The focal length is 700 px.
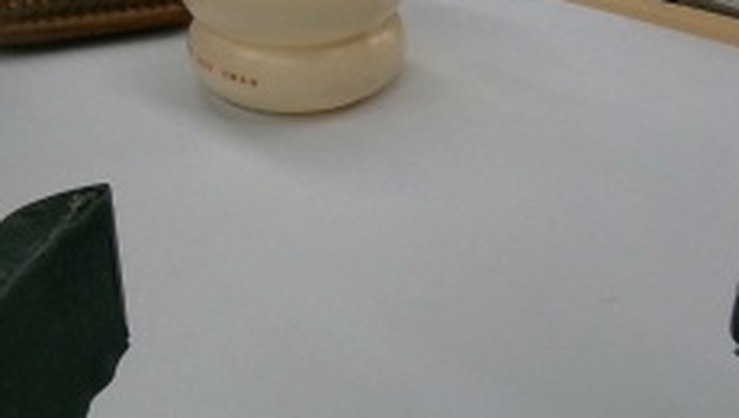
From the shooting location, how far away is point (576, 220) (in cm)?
25.2

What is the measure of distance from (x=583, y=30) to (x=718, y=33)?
108 millimetres

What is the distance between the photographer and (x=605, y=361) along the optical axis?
7.92 inches

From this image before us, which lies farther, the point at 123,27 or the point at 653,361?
the point at 123,27

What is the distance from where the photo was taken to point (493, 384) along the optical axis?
0.639 feet

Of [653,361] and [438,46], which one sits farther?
[438,46]

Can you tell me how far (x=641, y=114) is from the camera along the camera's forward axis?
31.1 centimetres

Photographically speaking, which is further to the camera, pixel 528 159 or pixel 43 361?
pixel 528 159

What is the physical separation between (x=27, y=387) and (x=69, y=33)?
331 mm

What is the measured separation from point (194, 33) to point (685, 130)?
220mm

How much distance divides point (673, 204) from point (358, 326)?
0.130m

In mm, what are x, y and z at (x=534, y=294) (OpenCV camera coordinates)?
(52, 27, 222)

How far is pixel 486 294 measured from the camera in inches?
8.74

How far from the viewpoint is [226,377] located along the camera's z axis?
0.197m

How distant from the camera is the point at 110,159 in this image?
11.13 inches

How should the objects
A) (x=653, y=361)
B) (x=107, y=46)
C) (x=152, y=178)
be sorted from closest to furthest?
(x=653, y=361) → (x=152, y=178) → (x=107, y=46)

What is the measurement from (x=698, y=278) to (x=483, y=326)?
0.076m

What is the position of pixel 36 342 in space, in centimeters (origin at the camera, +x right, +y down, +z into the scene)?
(-3.5, 1.4, 7.5)

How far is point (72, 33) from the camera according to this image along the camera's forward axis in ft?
1.185

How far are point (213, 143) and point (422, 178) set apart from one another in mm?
89

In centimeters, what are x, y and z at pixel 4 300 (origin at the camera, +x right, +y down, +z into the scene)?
(-3.6, 0.9, 6.9)

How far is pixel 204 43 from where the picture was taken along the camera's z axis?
30.0 cm

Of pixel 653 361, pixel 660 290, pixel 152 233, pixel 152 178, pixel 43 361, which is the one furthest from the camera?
pixel 152 178
